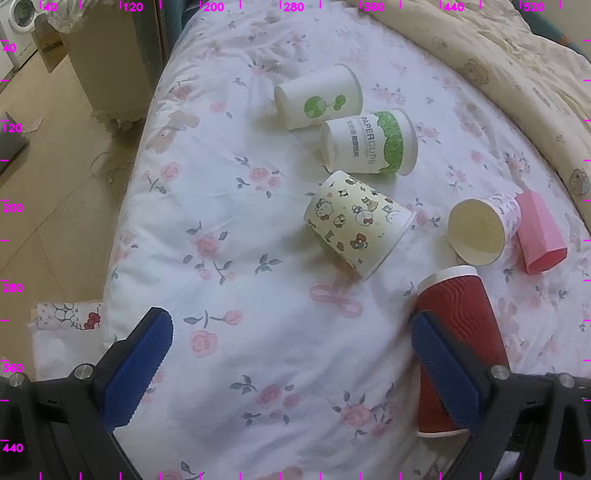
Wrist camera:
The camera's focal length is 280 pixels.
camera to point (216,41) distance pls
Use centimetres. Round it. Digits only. 34
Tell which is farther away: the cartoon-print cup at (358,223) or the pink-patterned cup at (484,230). pink-patterned cup
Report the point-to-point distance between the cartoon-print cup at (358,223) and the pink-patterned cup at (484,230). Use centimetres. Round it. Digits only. 15
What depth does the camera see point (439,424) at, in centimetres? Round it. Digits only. 15
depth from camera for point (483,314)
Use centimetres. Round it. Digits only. 18
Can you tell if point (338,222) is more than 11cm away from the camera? Yep
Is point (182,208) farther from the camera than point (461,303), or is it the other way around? point (182,208)
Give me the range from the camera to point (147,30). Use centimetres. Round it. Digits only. 33
